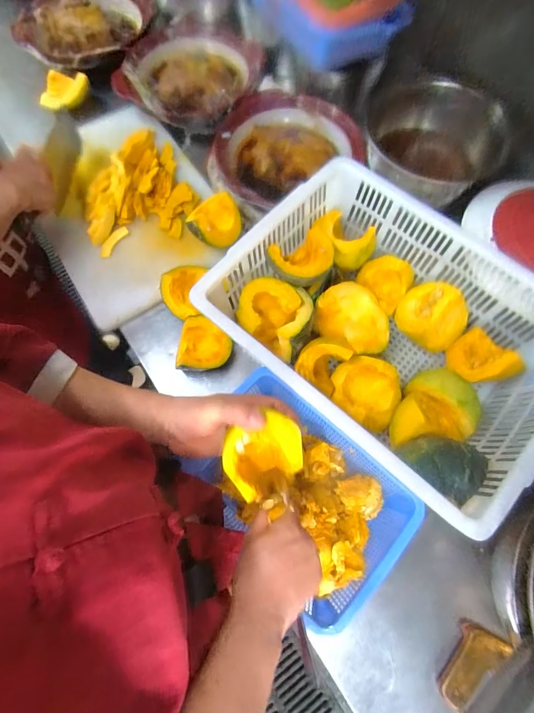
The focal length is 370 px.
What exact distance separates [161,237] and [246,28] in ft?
1.805

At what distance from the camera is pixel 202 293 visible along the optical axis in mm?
518

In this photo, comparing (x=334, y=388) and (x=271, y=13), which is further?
(x=271, y=13)

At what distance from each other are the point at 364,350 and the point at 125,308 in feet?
1.434

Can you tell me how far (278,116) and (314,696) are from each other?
5.259 ft

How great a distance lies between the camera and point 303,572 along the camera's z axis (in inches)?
14.49

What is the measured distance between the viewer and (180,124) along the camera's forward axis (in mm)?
812

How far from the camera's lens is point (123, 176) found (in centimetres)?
74.9

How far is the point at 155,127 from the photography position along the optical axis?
82.6 cm

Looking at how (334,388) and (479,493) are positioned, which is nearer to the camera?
(479,493)

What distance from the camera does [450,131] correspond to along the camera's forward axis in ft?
2.661

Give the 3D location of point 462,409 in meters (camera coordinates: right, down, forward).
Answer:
(0.295, 0.079, 0.555)

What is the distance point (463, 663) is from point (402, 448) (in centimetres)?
30.3

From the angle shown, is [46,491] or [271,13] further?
[271,13]

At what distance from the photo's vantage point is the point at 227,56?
87.1 centimetres

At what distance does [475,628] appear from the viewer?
20.27 inches

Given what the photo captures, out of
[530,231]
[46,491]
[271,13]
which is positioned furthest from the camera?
[271,13]

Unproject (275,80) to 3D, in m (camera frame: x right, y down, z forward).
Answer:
(0.021, -0.663, 0.886)

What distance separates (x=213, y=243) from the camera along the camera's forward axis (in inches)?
27.03

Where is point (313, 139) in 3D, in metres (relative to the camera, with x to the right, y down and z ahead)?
(0.097, -0.447, 0.762)

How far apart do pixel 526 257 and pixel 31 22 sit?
1223mm

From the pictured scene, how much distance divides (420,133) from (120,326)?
0.763m

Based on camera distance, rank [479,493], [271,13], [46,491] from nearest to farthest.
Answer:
[46,491]
[479,493]
[271,13]
